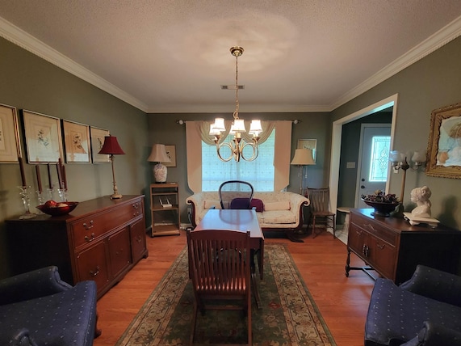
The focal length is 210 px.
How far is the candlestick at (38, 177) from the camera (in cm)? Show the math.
Edge pixels: (37, 164), (40, 193)
Real span: about 26.0 cm
Span in pixels = sqrt((40 - 37)^2 + (193 - 164)^2) = 29 px
Depth = focal length * real span / span in pixels = 210 * 26.0 / 29 = 188.3 cm
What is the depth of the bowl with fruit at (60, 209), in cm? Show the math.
Edge pixels: (37, 206), (74, 208)
Real span: about 32.1 cm
Span in pixels = sqrt((74 - 37)^2 + (208 - 206)^2) = 37 px
Depth = focal length * real span / span in pixels = 210 * 32.1 / 37 = 182.2 cm
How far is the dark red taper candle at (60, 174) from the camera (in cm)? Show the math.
Edge pixels: (57, 162), (62, 189)
Real span: about 28.1 cm
Span in pixels = sqrt((62 - 57)^2 + (189 - 162)^2) = 27 px
Depth = focal length * real span / span in pixels = 210 * 28.1 / 27 = 218.6 cm
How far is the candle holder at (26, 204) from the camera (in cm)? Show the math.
Edge pixels: (25, 186), (26, 219)
Real span: about 28.4 cm
Span in pixels = sqrt((26 - 25)^2 + (219 - 186)^2) = 33 px
Depth = focal length * real span / span in pixels = 210 * 28.4 / 33 = 180.7 cm
